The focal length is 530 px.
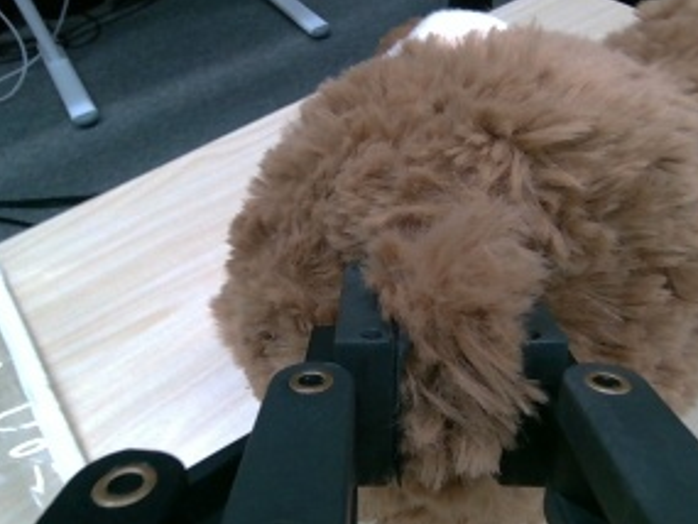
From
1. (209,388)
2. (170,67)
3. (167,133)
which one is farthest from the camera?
(170,67)

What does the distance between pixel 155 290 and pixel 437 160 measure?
0.241 meters

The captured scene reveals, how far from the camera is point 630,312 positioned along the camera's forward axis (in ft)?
0.315

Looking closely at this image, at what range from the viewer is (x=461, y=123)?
97 millimetres

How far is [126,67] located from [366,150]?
188.4 cm

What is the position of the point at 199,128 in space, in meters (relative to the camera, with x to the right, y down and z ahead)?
(-0.409, -0.367, 1.501)

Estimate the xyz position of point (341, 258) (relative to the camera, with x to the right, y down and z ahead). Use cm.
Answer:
(-0.1, -0.1, 10.3)

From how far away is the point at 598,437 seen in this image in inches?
2.31

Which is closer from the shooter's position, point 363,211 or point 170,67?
point 363,211

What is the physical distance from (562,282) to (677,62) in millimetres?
82

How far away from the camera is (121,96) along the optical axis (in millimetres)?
1633

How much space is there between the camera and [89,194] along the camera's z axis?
4.472 feet

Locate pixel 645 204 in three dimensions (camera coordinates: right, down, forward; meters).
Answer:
(0.053, -0.010, 0.092)

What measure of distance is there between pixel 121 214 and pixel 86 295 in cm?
6.4

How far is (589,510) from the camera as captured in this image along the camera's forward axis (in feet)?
0.222

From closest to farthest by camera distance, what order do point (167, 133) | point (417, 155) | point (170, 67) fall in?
point (417, 155), point (167, 133), point (170, 67)

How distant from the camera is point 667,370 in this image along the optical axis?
0.345ft

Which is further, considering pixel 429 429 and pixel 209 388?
pixel 209 388

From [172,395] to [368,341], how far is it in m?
0.207

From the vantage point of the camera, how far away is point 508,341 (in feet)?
0.253

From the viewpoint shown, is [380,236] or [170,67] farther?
[170,67]

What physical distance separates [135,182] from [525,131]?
32.3 centimetres

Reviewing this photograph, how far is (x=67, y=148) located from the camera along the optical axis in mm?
1495
